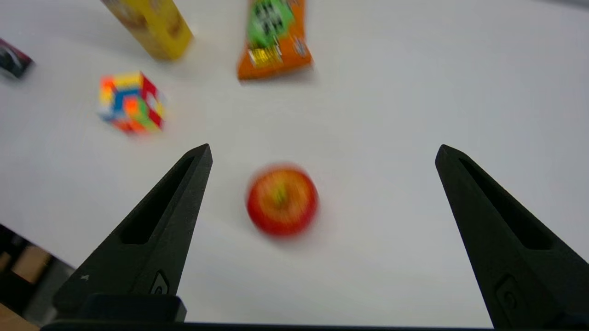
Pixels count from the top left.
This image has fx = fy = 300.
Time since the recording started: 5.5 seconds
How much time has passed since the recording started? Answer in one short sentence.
5.5 seconds have passed since the recording started.
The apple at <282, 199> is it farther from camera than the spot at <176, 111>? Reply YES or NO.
NO
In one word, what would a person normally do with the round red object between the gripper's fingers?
Eat
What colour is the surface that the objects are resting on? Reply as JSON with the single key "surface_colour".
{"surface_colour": "white"}
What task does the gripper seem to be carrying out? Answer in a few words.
Reaching to grasp the apple
